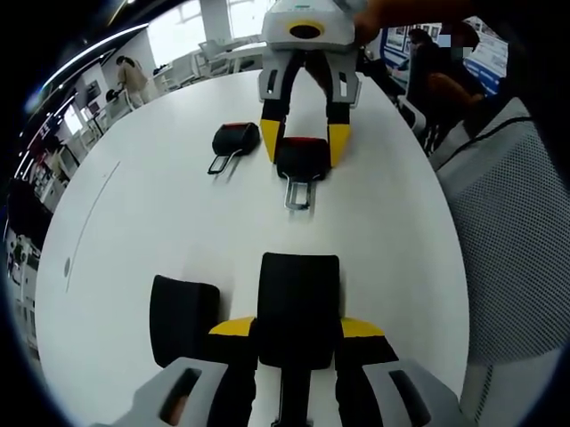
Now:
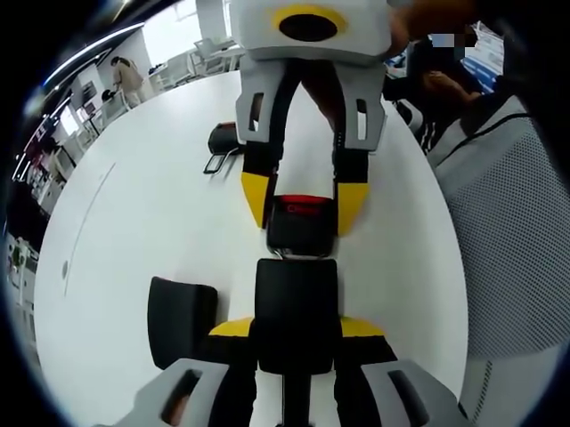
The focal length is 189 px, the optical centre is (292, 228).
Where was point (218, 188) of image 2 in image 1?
[223, 187]
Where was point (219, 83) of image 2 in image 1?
[223, 84]
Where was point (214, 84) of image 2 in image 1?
[218, 86]
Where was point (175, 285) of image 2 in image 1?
[178, 283]
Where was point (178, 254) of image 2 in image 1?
[181, 254]
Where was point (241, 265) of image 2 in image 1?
[244, 262]
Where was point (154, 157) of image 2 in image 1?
[158, 158]
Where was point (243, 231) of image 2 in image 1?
[246, 232]
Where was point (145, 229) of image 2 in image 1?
[149, 229]
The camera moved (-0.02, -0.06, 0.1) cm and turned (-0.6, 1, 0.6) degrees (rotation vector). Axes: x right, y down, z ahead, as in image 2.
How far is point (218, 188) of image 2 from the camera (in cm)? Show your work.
Match in image 1: (223, 187)
Lens distortion: too large to triangulate
Estimated depth ≈ 18.1 cm
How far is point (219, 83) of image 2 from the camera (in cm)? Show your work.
Match in image 1: (223, 84)
Lens distortion: too large to triangulate
Estimated depth ≈ 35.2 cm
